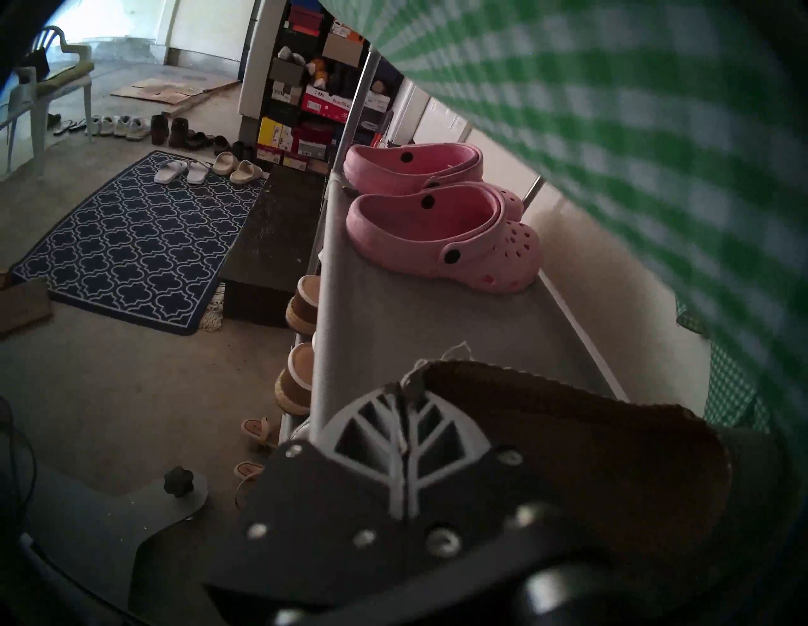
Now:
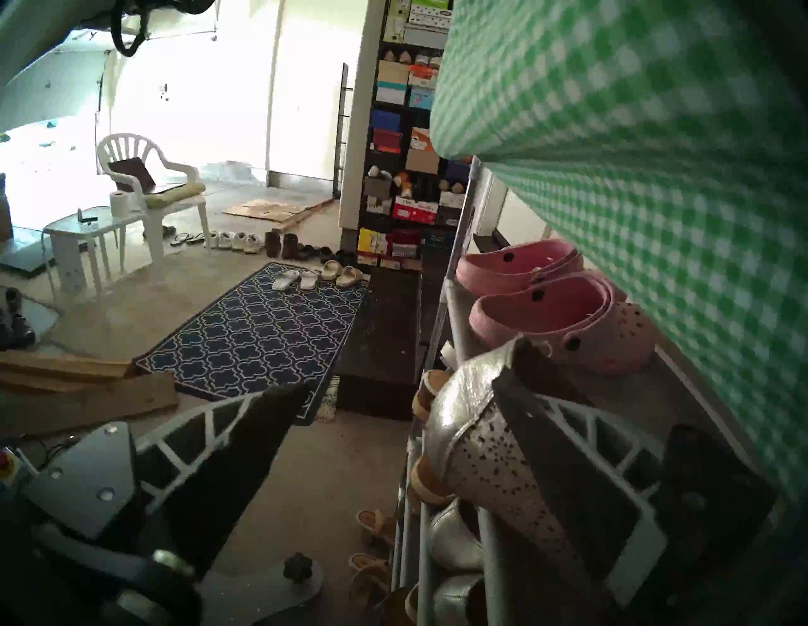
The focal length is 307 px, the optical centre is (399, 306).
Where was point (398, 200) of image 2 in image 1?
[309, 89]
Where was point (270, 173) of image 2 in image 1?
[170, 50]
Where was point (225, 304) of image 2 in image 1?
[101, 199]
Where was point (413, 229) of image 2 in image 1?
[324, 126]
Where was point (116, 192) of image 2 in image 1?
[17, 86]
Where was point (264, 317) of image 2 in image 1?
[143, 214]
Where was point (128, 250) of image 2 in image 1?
[16, 145]
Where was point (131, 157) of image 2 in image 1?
[37, 49]
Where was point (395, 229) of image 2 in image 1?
[303, 123]
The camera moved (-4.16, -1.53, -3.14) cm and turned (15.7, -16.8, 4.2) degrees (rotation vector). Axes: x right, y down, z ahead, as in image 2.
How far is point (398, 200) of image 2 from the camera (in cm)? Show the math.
Match in image 1: (309, 89)
Lens distortion: too large to triangulate
Estimated depth ~ 195.1 cm
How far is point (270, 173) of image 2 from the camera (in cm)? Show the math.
Match in image 1: (170, 50)
Lens distortion: too large to triangulate
Estimated depth ~ 450.9 cm
